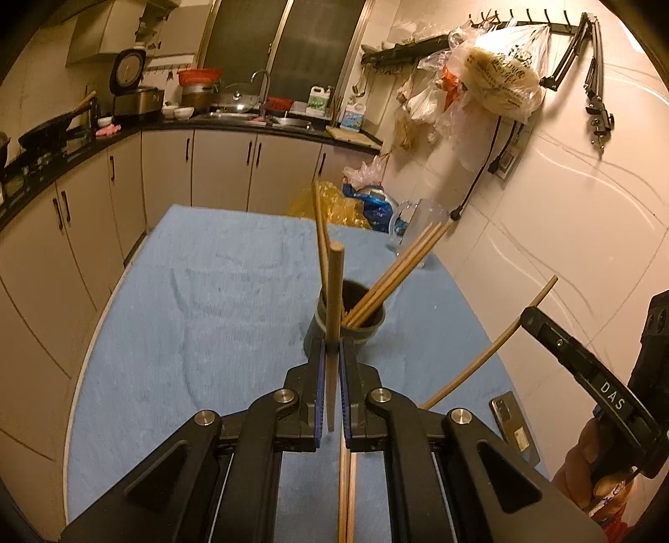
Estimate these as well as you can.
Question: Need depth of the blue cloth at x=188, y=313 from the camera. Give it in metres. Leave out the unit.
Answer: 0.326

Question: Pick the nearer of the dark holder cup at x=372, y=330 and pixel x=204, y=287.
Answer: dark holder cup at x=372, y=330

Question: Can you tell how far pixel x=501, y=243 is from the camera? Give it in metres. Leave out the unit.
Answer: 0.586

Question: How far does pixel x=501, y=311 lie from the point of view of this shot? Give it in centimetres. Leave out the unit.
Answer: 57.4

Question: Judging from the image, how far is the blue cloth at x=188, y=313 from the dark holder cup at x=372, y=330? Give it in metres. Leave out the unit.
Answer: 0.255

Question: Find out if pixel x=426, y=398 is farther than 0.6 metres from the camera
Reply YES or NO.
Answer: NO

